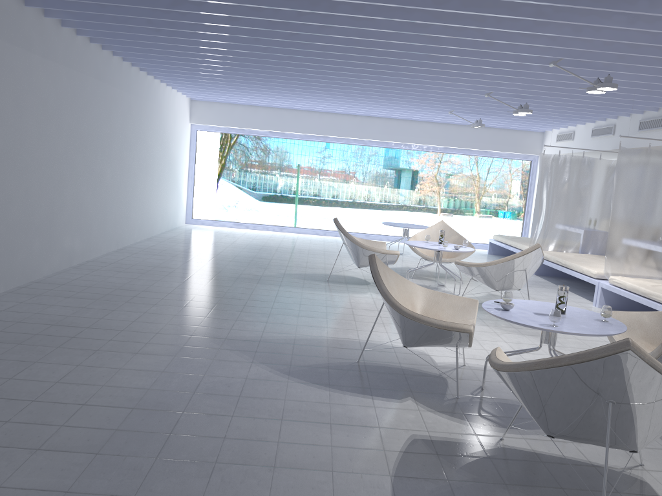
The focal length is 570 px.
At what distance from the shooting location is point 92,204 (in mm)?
6748

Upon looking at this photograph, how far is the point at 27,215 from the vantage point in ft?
17.3

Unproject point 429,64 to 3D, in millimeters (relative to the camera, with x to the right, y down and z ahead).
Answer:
(1041, -1936, 6054)

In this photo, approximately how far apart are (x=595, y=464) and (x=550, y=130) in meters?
9.38

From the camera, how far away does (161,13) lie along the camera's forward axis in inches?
195

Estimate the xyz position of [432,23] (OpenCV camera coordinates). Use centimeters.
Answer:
(77, -170, 434)

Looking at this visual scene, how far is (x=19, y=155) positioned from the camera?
5.03 meters

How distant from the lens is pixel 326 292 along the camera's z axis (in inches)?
241

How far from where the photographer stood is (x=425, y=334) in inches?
135

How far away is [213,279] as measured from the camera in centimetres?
631

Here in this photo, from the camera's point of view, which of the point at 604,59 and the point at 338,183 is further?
the point at 338,183

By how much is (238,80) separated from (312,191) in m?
5.31

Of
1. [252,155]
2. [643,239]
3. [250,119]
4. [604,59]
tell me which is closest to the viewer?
[604,59]

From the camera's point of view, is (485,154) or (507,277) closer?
(507,277)

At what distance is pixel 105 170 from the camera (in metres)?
7.08

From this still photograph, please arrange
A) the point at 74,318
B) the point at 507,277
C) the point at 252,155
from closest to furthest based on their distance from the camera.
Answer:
the point at 74,318, the point at 507,277, the point at 252,155

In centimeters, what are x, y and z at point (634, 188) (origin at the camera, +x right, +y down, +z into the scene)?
(346, -68, 654)

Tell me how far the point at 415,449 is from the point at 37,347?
247 cm

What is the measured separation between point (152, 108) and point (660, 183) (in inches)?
276

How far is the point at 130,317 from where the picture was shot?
14.9ft

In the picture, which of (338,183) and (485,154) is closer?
(485,154)

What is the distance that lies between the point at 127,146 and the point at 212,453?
6.15 m

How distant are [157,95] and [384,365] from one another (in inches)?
264
